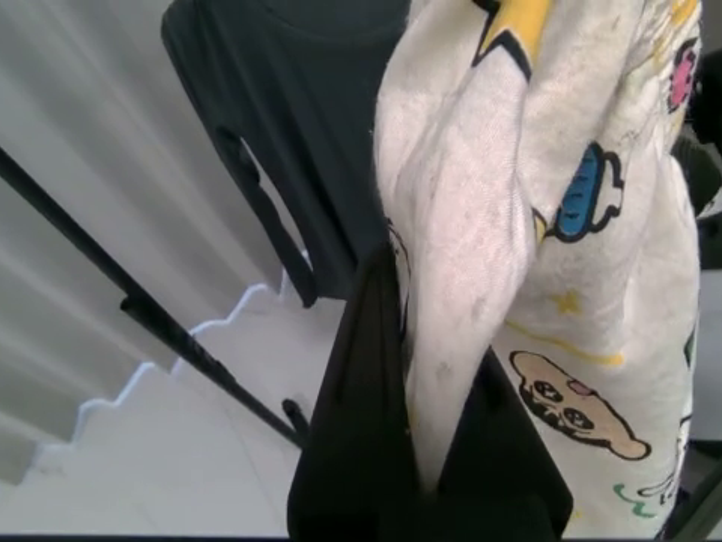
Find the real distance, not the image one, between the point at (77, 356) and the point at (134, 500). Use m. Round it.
0.44 meters

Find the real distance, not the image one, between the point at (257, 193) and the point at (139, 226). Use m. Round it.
0.61 meters

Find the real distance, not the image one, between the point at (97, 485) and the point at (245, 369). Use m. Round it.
0.52 meters

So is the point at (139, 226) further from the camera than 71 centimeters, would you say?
yes

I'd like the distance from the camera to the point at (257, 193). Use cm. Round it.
85 centimeters

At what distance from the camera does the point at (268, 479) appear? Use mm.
1222 millimeters

